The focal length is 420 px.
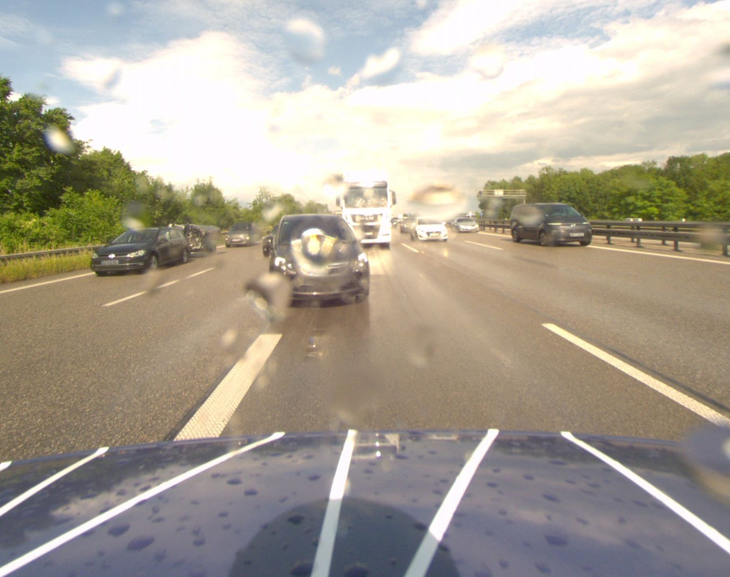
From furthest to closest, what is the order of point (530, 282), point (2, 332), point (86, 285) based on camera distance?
1. point (86, 285)
2. point (530, 282)
3. point (2, 332)

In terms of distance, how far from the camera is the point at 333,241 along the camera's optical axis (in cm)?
927

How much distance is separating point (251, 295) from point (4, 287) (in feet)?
26.1

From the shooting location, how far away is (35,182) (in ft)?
67.8

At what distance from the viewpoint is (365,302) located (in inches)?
320

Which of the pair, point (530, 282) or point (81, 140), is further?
point (81, 140)

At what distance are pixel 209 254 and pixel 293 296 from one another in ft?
43.6

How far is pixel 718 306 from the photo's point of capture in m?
7.21

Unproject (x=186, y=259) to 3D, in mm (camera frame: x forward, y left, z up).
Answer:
(15647, 6837, 1148)

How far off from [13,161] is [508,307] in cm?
2523

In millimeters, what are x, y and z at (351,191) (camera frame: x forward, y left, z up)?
(20334, 698, 4865)

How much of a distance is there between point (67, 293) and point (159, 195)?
20.0 meters

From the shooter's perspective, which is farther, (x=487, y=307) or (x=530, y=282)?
(x=530, y=282)

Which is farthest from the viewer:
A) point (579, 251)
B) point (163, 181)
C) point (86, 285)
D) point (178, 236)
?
point (163, 181)

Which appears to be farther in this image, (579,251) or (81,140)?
(81,140)

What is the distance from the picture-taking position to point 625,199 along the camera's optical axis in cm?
6576

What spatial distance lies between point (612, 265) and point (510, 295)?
19.7ft

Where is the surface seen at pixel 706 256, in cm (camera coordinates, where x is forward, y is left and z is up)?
(1456, -1165, 118)

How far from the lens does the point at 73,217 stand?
19.4 meters

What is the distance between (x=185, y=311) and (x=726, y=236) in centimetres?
1824

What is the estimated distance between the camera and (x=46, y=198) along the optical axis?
24.7m

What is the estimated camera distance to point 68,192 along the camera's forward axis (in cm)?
2391

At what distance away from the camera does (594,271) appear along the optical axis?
1145cm
